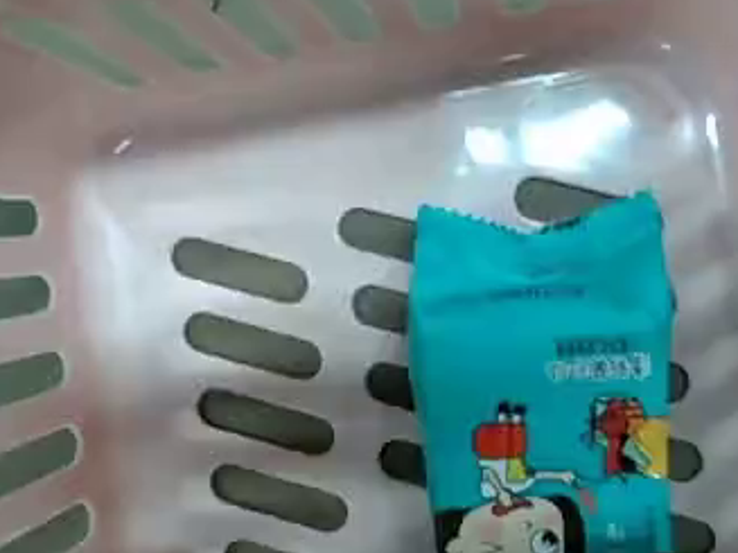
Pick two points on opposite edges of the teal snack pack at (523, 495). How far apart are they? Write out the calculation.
Physical span ~ 4.5 cm
Edges: (429, 497), (668, 493)
Apparent span = sqrt((668 - 429)**2 + (497 - 493)**2) = 239 px
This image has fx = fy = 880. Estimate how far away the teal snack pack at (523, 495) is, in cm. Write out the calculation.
Depth = focal length * physical span / apparent span = 880 * 4.5 / 239 = 16.6 cm
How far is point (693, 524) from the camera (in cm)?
19.8
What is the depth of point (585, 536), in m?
0.164
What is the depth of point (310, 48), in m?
0.179
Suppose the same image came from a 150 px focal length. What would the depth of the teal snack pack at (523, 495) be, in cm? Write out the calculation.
Depth = focal length * physical span / apparent span = 150 * 4.5 / 239 = 2.8 cm
